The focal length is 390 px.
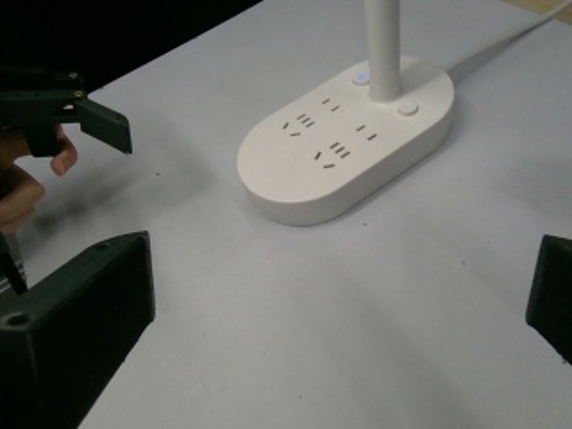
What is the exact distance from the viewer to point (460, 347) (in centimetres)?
21.0

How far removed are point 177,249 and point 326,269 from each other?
0.381ft

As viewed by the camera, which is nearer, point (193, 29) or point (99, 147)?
point (99, 147)

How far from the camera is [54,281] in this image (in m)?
0.072

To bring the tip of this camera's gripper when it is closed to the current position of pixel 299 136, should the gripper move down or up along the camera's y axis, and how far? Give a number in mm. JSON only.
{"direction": "up", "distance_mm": 67}

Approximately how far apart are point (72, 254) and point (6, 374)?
294 mm

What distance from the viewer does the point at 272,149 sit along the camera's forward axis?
0.953 feet

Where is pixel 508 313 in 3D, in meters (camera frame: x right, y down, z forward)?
(0.125, 0.056, 0.213)

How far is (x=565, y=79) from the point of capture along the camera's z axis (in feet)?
0.985

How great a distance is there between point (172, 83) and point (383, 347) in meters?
0.354

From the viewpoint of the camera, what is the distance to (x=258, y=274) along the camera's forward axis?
10.54 inches

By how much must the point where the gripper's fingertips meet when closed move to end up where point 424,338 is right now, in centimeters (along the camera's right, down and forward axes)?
(6.6, 6.2, 10.5)

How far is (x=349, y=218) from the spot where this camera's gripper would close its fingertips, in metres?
0.166

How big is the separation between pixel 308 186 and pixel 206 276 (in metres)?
0.096

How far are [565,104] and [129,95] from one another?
0.418 m

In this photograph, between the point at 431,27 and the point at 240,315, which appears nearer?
the point at 240,315

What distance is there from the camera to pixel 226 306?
0.260 meters

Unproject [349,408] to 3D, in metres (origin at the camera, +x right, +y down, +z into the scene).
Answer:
(0.034, 0.104, 0.207)

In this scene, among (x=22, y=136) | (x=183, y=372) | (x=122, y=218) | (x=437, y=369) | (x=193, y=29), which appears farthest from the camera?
(x=193, y=29)

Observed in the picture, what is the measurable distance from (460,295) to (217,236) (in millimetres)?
172

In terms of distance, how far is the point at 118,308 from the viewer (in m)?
0.079

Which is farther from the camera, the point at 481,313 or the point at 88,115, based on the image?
the point at 88,115

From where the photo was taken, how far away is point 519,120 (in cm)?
28.9

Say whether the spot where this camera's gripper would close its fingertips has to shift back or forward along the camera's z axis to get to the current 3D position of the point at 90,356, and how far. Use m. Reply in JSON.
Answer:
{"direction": "back", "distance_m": 0.041}

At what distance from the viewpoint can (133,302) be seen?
0.084 metres

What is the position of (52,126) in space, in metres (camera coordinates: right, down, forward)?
(-0.159, -0.060, 0.268)

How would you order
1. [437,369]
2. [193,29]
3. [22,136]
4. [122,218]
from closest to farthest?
[437,369] < [22,136] < [122,218] < [193,29]
